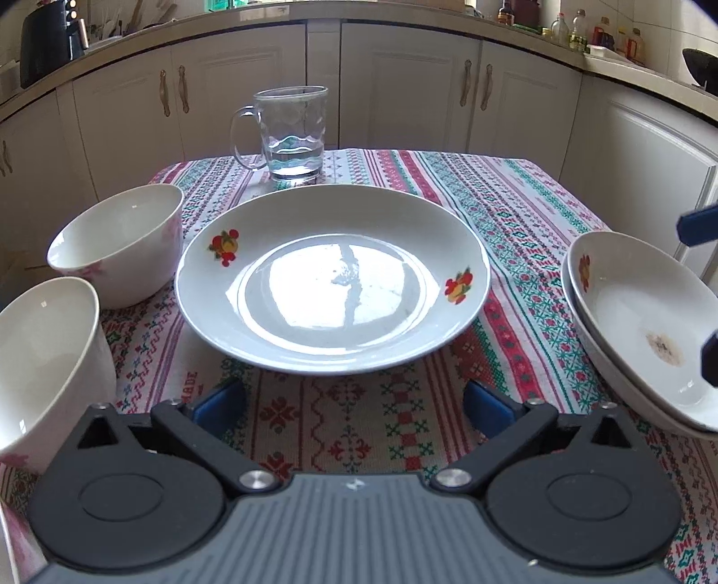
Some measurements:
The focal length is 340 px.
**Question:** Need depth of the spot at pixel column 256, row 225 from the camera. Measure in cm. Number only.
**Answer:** 23.2

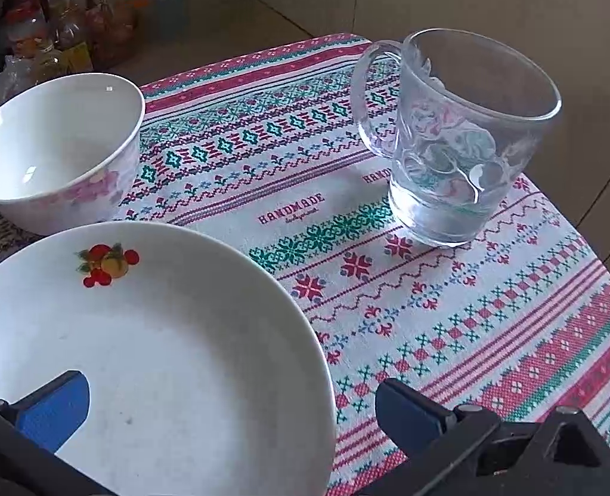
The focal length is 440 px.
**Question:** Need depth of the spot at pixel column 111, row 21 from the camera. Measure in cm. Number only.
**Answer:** 118.4

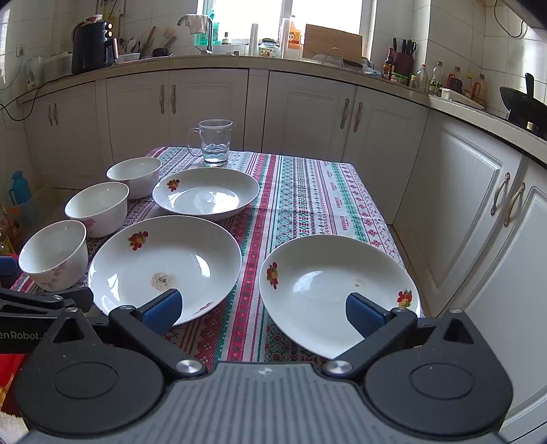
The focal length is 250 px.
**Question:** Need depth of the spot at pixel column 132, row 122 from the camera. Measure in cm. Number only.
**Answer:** 107.1

